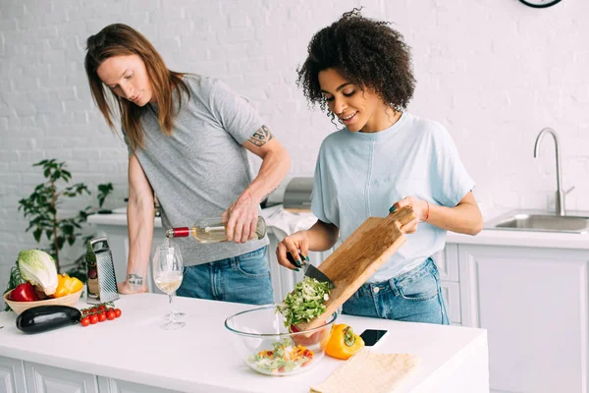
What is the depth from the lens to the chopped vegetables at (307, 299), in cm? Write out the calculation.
Edges: (325, 281), (285, 326)
True size parallel to the image plane ≈ 14.4 cm
Size in pixels = √((325 − 285)² + (326 − 281)²) = 60 px
Focal length ≈ 720 px
Depth = focal length × true size / size in pixels = 720 × 14.4 / 60 = 172.8 cm
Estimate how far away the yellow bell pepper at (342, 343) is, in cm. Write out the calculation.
Edges: (325, 345), (364, 345)
True size parallel to the image plane ≈ 9.3 cm
Size in pixels = 364 − 325 = 39 px
Depth = focal length × true size / size in pixels = 720 × 9.3 / 39 = 171.7 cm
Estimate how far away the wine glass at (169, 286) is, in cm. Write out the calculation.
Edges: (166, 238), (170, 328)
True size parallel to the image plane ≈ 26.1 cm
Size in pixels = √((170 − 166)² + (328 − 238)²) = 90 px
Depth = focal length × true size / size in pixels = 720 × 26.1 / 90 = 208.8 cm
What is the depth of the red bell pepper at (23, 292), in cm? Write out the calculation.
Edges: (8, 295), (37, 294)
True size parallel to the image plane ≈ 9.1 cm
Size in pixels = √((37 − 8)² + (295 − 294)²) = 29 px
Depth = focal length × true size / size in pixels = 720 × 9.1 / 29 = 225.9 cm
